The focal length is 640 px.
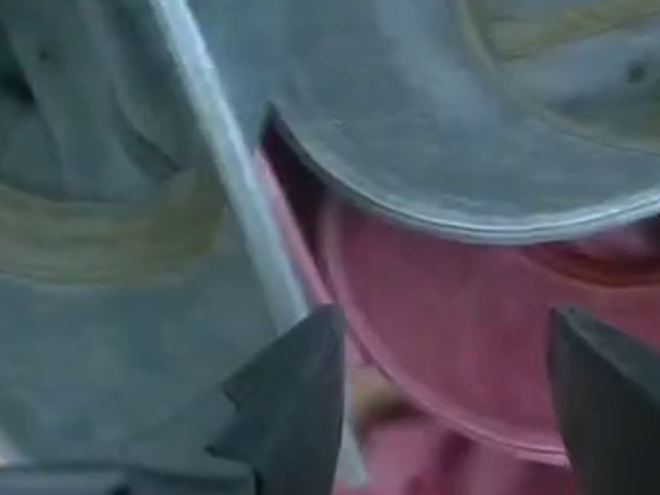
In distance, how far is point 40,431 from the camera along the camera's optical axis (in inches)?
8.23

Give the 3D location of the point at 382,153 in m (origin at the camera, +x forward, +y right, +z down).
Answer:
(0.204, 0.017, -0.030)

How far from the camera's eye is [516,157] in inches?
8.49

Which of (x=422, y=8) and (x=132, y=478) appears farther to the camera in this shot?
(x=422, y=8)

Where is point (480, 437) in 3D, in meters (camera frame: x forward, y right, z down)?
(0.223, 0.054, 0.067)

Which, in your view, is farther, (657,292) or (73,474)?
(657,292)

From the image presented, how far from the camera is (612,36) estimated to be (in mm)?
262

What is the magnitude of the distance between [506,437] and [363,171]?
0.106 m

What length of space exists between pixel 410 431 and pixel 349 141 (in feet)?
0.340

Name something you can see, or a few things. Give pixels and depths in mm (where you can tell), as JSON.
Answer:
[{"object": "stiffer brim", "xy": [572, 202], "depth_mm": 205}, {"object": "pink cap", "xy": [535, 351]}]

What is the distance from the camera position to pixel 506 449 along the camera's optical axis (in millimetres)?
220

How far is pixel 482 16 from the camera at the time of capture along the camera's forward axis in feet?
0.776

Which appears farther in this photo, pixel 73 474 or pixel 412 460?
pixel 412 460

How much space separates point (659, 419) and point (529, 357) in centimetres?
16.1

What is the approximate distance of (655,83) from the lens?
27.0cm

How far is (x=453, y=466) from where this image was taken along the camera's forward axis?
227 millimetres

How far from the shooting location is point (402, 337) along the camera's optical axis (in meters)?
0.226

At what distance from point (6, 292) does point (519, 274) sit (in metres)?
0.172
